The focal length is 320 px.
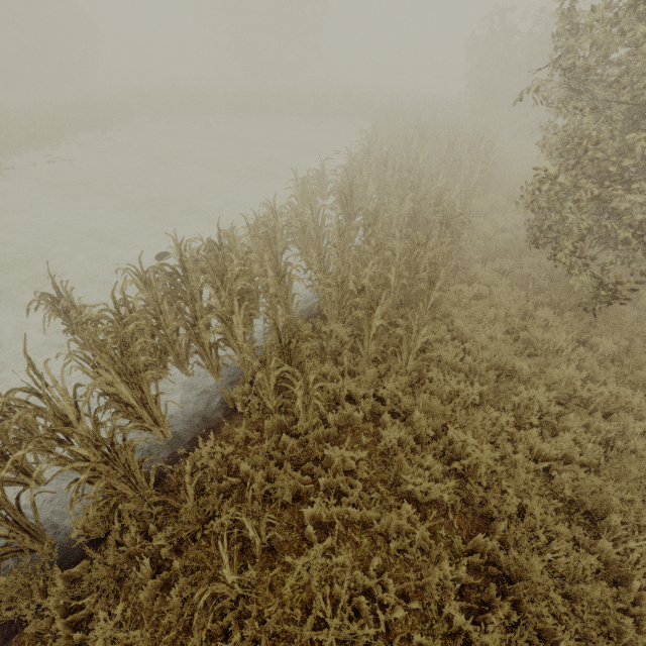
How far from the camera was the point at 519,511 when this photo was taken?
3898 millimetres

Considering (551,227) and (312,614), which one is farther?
(551,227)

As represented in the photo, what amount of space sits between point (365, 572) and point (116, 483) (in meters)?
2.88

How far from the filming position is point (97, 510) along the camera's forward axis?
3.93m

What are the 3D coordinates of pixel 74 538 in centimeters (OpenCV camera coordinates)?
(-304, 263, 395)

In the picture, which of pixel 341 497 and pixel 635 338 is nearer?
pixel 341 497

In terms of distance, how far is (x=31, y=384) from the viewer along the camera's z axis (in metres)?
6.24

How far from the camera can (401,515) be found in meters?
3.92

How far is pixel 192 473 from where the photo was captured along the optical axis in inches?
177

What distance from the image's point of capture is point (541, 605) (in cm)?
314

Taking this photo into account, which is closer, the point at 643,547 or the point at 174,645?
the point at 174,645

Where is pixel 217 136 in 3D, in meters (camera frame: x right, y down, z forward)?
(-7.31, -12.90, 22.38)

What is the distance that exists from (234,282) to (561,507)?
5966 millimetres

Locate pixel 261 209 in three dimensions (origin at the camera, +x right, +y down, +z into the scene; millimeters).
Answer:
(-2459, -4573, 13008)

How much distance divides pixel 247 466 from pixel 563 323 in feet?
21.5

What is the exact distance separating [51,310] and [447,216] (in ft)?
26.9

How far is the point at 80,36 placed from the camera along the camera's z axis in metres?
32.5

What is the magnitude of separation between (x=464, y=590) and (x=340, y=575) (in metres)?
1.36

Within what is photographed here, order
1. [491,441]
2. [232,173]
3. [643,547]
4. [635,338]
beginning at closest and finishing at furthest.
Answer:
[643,547], [491,441], [635,338], [232,173]

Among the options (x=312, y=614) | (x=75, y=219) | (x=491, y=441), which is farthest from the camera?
(x=75, y=219)

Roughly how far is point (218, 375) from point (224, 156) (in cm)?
1723
